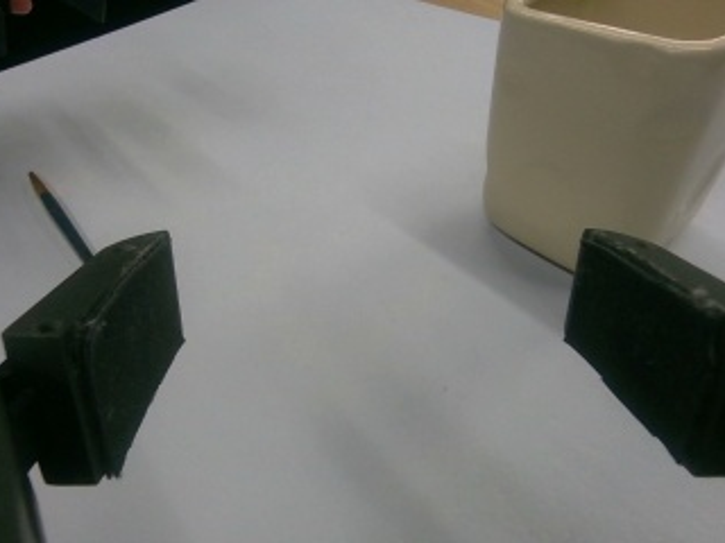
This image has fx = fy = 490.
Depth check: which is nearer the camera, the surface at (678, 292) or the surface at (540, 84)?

the surface at (678, 292)

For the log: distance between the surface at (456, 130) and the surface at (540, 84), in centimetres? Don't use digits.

fourteen centimetres

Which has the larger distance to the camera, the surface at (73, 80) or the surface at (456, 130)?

the surface at (73, 80)

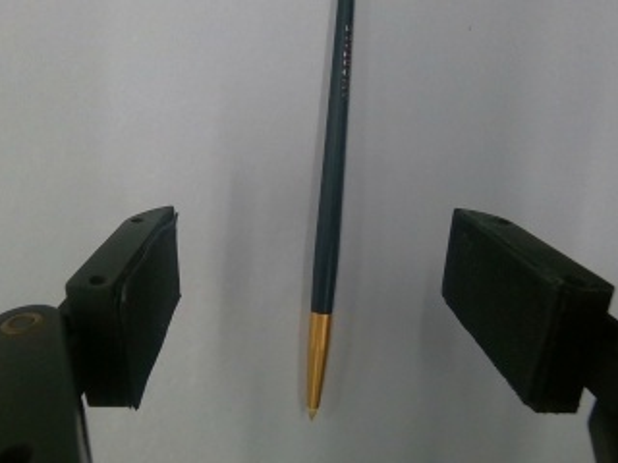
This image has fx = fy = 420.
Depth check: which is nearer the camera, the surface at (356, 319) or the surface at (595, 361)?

the surface at (595, 361)

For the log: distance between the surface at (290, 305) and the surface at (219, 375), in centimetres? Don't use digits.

four centimetres

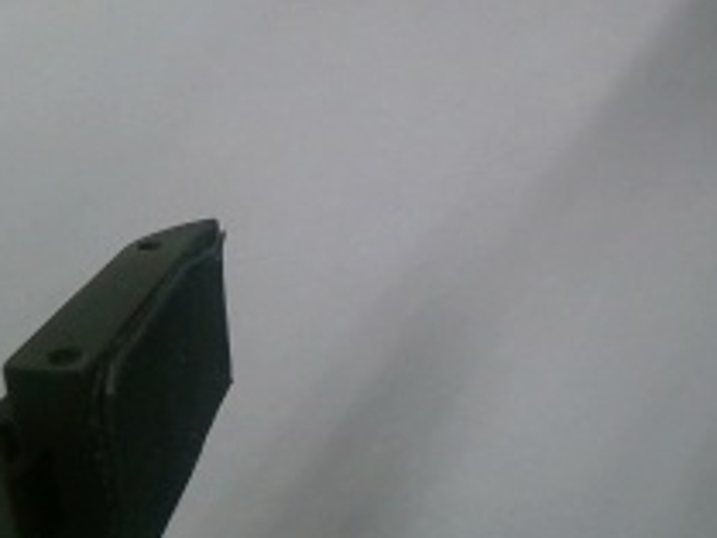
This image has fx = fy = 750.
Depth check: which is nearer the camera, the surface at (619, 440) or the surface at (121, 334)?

the surface at (121, 334)

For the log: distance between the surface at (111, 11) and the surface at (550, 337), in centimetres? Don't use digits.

fifteen centimetres

